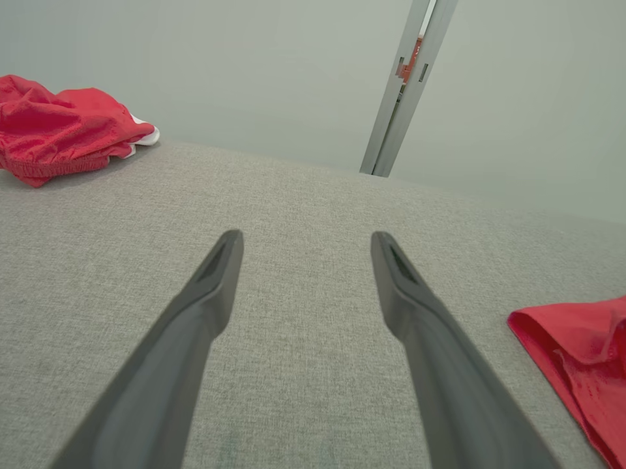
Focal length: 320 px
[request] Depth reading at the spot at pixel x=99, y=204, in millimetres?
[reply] 276 millimetres
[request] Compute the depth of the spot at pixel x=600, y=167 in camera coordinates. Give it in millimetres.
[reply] 774 millimetres
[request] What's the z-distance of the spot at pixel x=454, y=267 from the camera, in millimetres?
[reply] 303 millimetres
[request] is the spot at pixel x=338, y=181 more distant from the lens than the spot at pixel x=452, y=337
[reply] yes
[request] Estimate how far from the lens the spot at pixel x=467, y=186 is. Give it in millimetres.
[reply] 802 millimetres
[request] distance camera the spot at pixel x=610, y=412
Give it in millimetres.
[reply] 207 millimetres
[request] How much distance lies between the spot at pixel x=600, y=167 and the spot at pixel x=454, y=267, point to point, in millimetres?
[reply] 759 millimetres
